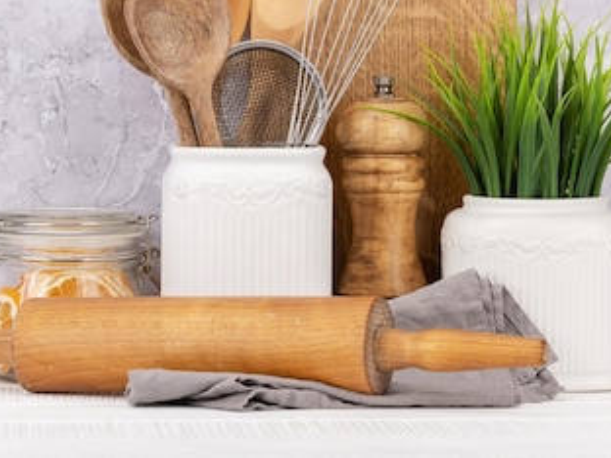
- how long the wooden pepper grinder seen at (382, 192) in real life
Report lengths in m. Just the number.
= 0.15
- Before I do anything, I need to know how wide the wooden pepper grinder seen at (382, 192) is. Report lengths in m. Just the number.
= 0.05
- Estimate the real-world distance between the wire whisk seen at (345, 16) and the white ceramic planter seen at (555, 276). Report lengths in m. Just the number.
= 0.25
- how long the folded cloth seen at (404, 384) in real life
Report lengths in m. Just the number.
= 0.26
